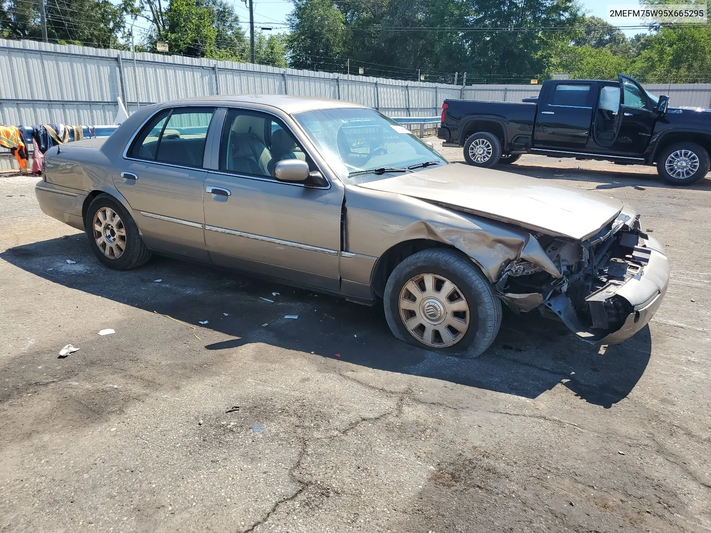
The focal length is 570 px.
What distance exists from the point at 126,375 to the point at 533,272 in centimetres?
269

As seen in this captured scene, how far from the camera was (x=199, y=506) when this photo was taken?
249 cm

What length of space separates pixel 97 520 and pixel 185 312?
2.46 meters

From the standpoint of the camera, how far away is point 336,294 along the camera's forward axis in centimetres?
443

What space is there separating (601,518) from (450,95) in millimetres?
30349

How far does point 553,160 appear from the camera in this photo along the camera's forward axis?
54.1 feet

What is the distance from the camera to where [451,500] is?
2.55m

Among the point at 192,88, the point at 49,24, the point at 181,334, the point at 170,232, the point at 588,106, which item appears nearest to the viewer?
the point at 181,334

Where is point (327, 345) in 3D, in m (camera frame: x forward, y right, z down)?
(4.13, -0.20, 0.57)

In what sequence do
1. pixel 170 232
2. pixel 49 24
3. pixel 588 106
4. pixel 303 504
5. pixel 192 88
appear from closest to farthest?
pixel 303 504
pixel 170 232
pixel 588 106
pixel 192 88
pixel 49 24

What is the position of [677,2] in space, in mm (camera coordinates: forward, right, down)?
(46750, 26193, -21486)

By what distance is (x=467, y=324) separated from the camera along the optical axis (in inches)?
150

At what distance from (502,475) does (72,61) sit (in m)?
14.4

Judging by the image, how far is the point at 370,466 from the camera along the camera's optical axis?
2.77 m

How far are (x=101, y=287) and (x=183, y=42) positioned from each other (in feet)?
116

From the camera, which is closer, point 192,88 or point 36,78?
point 36,78

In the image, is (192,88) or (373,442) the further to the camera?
(192,88)

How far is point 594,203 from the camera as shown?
434cm

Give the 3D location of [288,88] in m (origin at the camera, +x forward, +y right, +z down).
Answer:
(19.92, -2.34, -6.19)

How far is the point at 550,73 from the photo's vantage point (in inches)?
1817

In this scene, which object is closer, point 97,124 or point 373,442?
point 373,442

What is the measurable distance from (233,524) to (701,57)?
4852 cm

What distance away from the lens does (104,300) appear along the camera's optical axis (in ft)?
16.3
